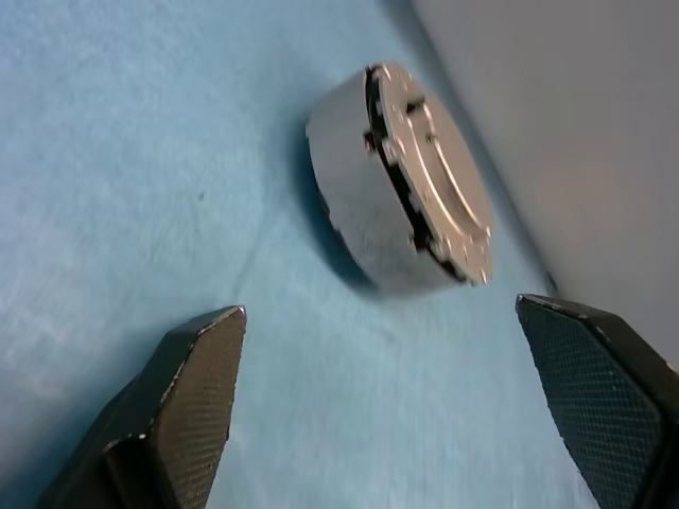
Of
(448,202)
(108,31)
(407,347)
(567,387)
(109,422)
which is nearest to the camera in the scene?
(109,422)

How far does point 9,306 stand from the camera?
73mm

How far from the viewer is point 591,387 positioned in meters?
0.07

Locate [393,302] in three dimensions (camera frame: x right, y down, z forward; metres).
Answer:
(0.022, 0.019, 0.177)

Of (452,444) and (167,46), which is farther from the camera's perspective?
(452,444)

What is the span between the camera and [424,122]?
14.5 cm

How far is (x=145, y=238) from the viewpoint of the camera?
9.7 cm

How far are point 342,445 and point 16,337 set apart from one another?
0.09 meters

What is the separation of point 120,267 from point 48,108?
1.46 inches

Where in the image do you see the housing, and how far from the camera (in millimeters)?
(361, 202), 135 millimeters

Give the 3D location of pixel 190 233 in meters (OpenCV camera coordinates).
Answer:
(-0.038, -0.006, 0.106)

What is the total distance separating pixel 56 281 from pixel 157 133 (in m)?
0.05

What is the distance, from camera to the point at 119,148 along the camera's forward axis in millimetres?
98

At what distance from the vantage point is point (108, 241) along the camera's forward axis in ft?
0.29

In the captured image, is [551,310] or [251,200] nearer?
[551,310]

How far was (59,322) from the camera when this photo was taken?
0.257 ft

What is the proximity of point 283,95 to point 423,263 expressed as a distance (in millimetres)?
80

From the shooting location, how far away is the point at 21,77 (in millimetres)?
85
